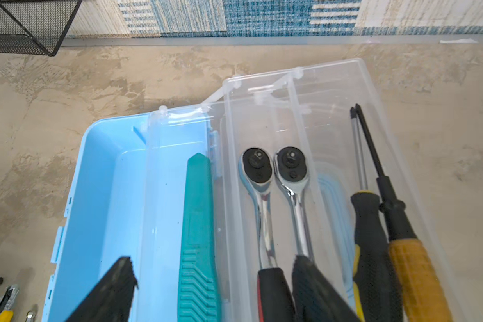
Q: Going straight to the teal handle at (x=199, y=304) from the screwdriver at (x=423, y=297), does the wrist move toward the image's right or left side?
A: Left.
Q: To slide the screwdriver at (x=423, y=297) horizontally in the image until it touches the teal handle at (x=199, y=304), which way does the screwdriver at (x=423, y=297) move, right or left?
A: Left.
